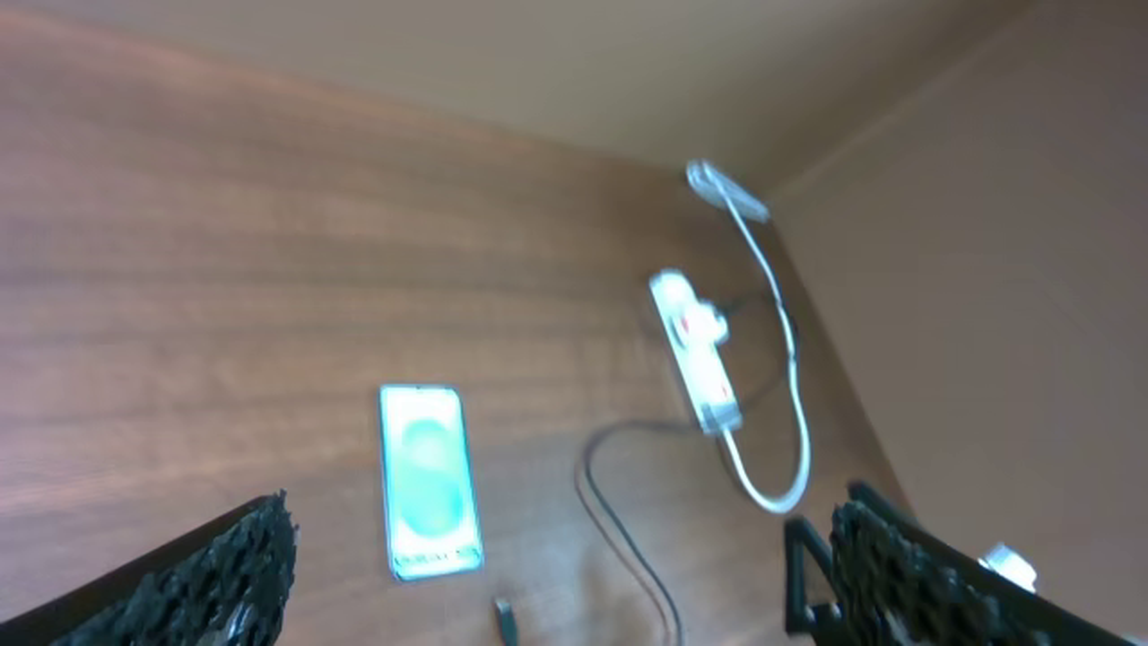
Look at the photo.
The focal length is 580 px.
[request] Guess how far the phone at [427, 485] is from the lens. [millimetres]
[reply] 451 millimetres
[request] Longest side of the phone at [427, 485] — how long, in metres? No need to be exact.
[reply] 0.15 metres
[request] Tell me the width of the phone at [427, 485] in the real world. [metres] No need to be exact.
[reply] 0.07 metres
